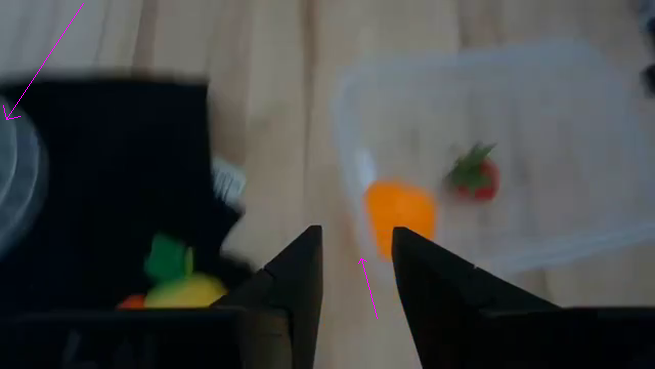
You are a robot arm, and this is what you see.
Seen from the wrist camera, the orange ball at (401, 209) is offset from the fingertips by 3.4 cm to the right.
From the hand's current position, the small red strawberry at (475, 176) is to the right.
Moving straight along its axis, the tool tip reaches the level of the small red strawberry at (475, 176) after 13.3 cm.
